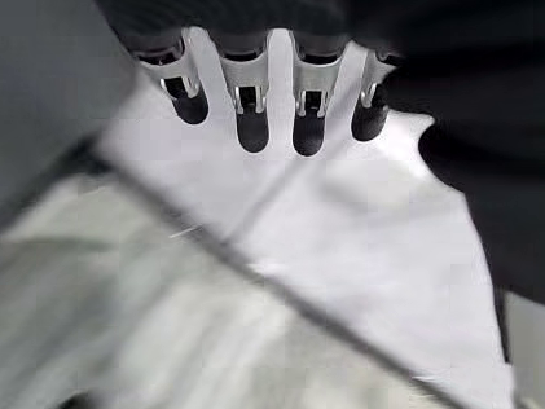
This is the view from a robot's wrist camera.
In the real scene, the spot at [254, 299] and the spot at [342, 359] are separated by 20.2 cm, point to point.
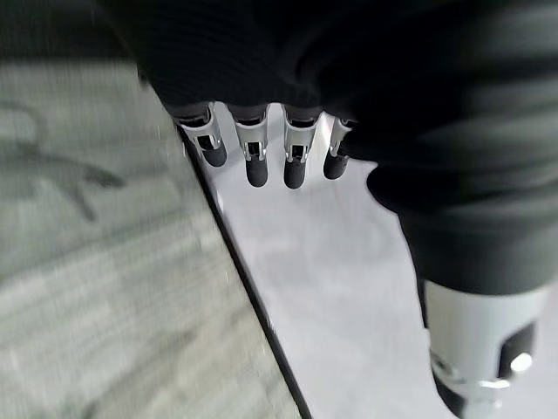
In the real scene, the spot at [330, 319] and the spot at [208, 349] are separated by 35.2 cm, point to point.
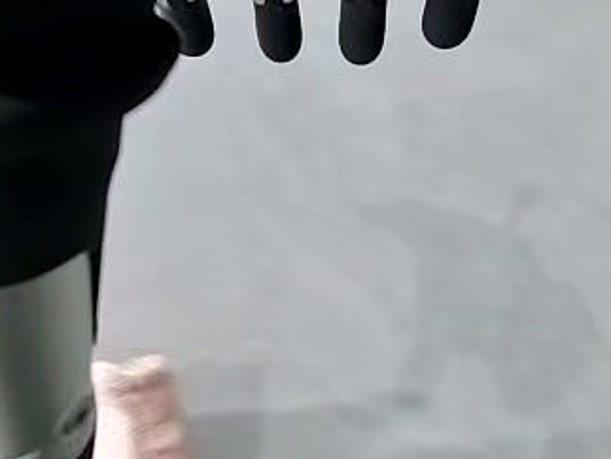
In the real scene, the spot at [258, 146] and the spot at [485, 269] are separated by 18.1 cm, point to point.
